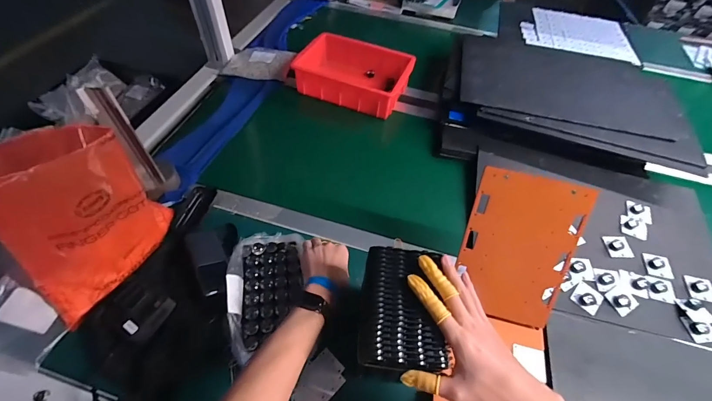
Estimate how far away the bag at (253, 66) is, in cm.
98.9
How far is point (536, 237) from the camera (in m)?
0.512
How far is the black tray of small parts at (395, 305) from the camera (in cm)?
40.6
